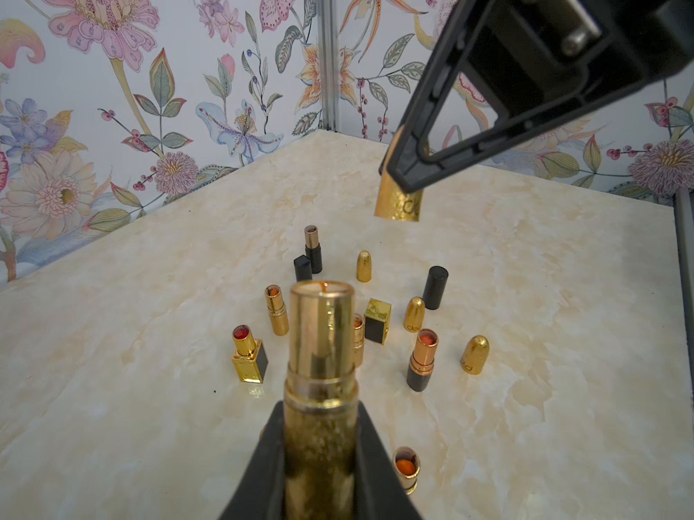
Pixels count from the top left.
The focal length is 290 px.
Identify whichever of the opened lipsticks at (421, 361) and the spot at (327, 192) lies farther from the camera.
spot at (327, 192)
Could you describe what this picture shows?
A gripper holds a gold tube above a cream marbled surface scattered with gold and black lipsticks and caps, with floral-patterned walls behind.
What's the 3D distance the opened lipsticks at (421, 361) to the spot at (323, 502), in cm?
19.4
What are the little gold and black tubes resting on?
A cream marbled surface
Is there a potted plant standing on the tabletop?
No, there isn't.
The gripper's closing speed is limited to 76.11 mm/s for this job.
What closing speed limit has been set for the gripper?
76.11 mm/s
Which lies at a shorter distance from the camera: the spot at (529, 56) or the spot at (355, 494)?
spot at (355, 494)
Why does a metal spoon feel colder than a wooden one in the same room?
Metal conducts heat away from your hand faster than wood does.
